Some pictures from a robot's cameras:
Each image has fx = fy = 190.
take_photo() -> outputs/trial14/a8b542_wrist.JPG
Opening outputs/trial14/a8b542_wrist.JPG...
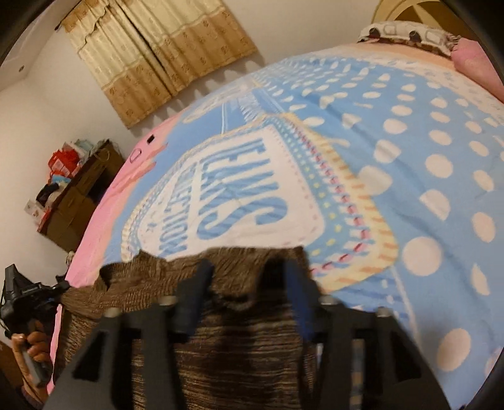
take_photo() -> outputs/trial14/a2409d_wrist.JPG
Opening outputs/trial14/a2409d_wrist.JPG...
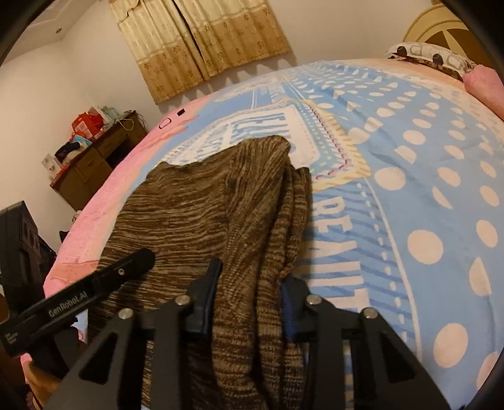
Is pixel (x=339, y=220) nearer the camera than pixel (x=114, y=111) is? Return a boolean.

True

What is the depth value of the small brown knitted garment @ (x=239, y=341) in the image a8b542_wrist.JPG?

113 mm.

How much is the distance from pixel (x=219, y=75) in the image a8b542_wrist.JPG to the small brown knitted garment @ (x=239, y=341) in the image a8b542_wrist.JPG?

1896 mm.

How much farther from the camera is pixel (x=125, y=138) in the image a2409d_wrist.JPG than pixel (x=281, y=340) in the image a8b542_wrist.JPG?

1445 mm.

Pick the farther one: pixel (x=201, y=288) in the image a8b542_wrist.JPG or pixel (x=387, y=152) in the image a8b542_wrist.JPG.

Pixel (x=387, y=152) in the image a8b542_wrist.JPG.

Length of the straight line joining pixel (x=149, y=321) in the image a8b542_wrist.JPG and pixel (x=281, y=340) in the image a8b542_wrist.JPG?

83 mm.

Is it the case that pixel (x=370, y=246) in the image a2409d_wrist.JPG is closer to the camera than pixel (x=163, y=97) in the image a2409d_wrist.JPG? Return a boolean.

True

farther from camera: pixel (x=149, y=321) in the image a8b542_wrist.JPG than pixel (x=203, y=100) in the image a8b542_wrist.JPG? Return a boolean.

False

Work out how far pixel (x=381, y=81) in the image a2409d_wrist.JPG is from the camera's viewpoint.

295 mm.

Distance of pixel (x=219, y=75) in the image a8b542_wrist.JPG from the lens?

1412 mm.

